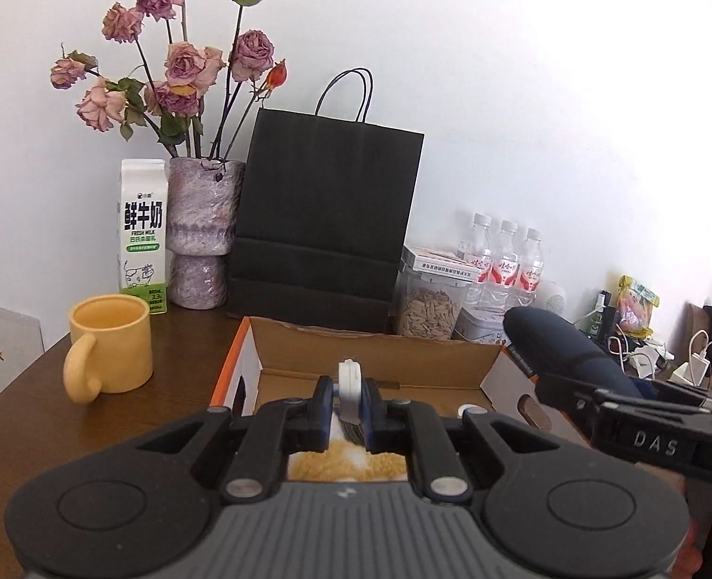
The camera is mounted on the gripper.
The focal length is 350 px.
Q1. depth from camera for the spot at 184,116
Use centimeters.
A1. Depth: 40.2 cm.

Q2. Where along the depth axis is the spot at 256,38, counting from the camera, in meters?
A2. Somewhere near 0.353 m.

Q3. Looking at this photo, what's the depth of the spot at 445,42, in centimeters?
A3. I'd estimate 52.9 cm.

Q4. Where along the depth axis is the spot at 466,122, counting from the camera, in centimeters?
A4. I'd say 58.1 cm.

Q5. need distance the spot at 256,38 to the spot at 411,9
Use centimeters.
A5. Estimated: 34.7 cm.

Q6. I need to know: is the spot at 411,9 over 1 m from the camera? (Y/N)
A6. N

